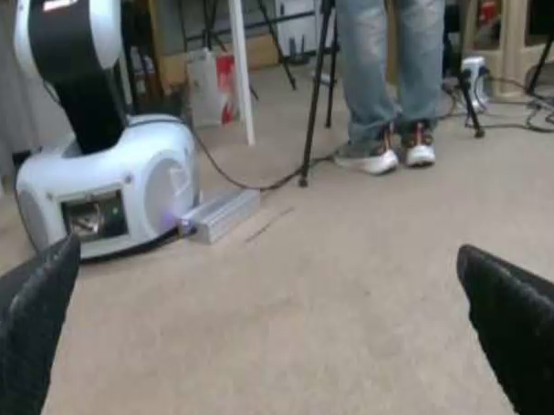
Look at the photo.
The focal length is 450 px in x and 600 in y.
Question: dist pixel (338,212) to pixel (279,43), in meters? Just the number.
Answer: 2.279

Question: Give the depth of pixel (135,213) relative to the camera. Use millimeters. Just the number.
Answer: 1118

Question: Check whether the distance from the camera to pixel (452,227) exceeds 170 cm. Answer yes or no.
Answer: no

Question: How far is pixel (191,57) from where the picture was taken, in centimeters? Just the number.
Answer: 219.2

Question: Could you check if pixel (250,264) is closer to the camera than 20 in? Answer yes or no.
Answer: no

